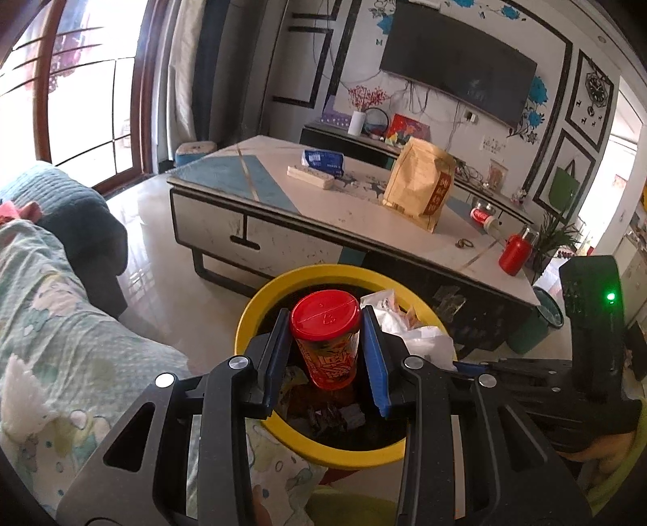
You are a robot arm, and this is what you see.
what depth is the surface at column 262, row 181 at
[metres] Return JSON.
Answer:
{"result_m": 0.741}
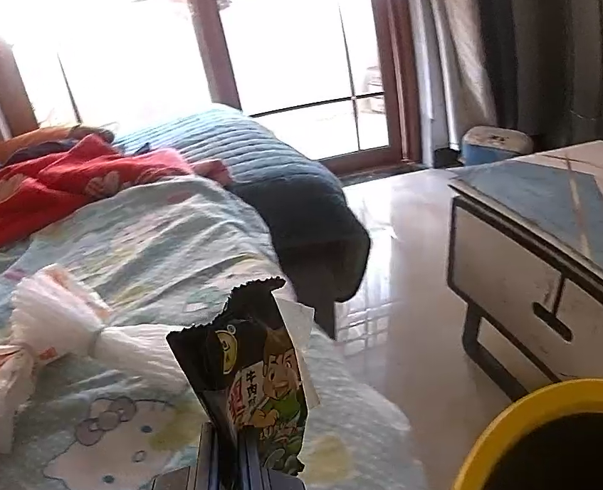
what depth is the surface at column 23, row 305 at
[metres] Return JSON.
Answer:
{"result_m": 0.255}
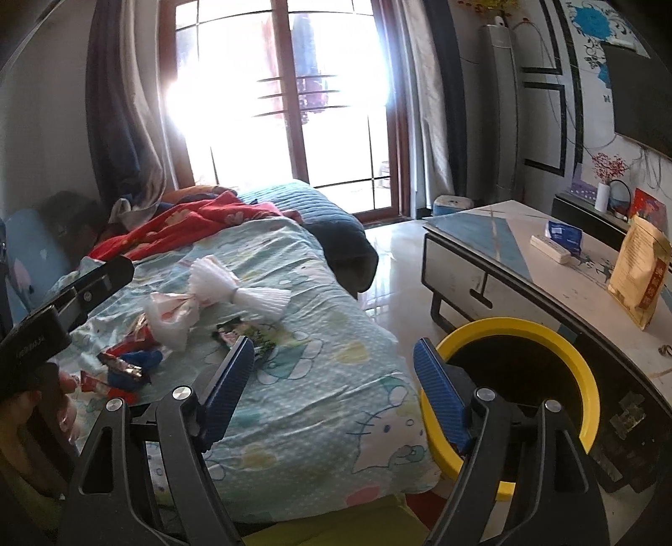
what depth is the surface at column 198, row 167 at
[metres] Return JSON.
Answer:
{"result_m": 1.474}
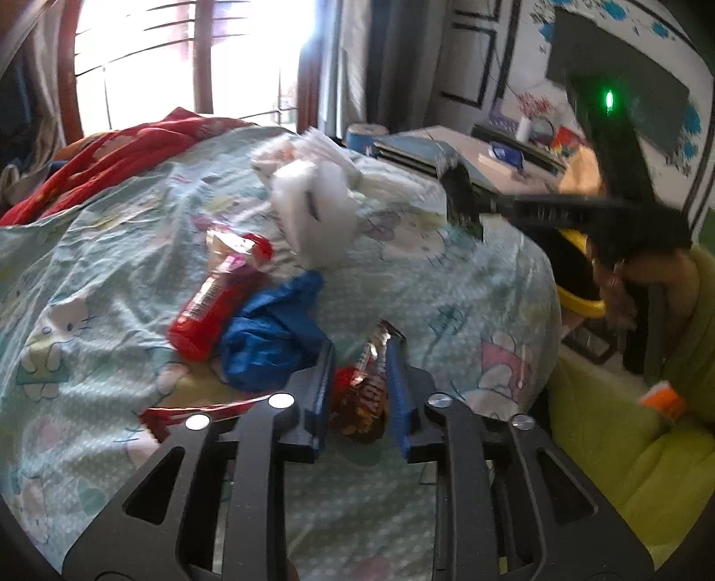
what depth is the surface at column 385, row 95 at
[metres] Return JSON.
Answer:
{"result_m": 1.858}
